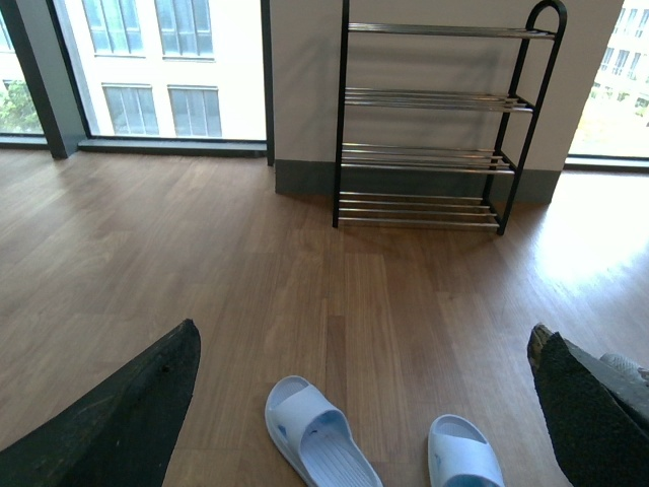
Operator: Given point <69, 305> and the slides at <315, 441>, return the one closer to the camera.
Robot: It looks like the slides at <315, 441> is nearer.
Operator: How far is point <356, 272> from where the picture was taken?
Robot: It's 0.980 meters away.
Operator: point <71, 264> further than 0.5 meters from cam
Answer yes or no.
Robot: yes
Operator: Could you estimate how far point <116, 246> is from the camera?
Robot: 1.079 meters, roughly.
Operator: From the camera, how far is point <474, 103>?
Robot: Close to 1.095 meters.
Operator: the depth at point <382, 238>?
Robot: Its depth is about 1.116 meters.
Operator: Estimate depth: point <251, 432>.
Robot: Looks like 0.635 meters.
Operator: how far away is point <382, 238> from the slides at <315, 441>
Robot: Roughly 0.643 meters in a straight line.
